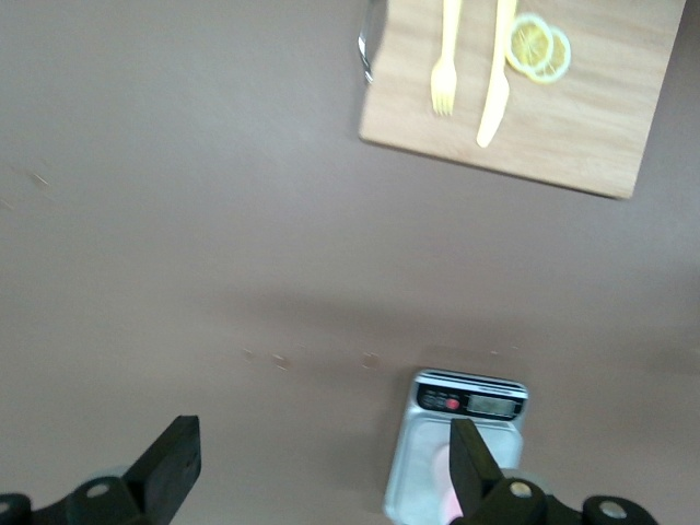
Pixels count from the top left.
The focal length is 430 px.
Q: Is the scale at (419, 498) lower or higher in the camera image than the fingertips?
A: lower
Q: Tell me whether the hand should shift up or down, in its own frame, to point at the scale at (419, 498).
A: down
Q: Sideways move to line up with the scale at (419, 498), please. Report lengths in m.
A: right 0.091 m
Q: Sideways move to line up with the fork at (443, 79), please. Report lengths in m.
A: right 0.107 m
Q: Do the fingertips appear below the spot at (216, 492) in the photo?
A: no
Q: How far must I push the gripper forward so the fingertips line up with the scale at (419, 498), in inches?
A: approx. 13.2 in
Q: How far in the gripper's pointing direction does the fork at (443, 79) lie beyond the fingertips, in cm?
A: approx. 31.4 cm
